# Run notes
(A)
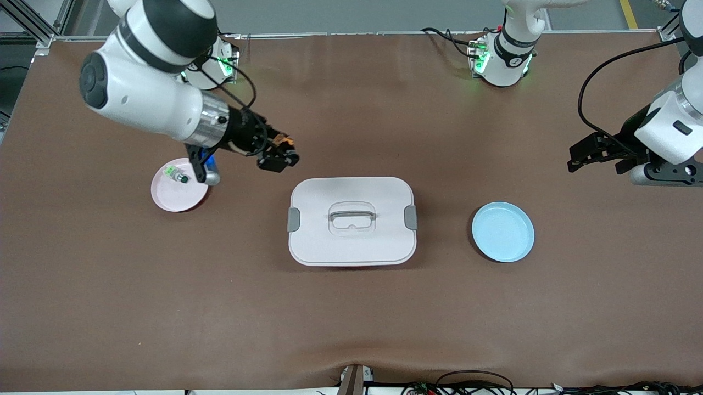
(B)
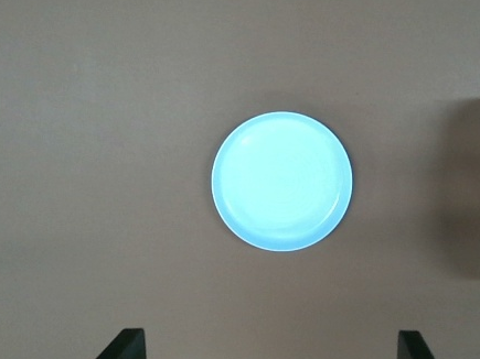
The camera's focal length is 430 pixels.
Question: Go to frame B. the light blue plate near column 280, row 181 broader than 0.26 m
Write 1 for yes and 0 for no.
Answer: 0

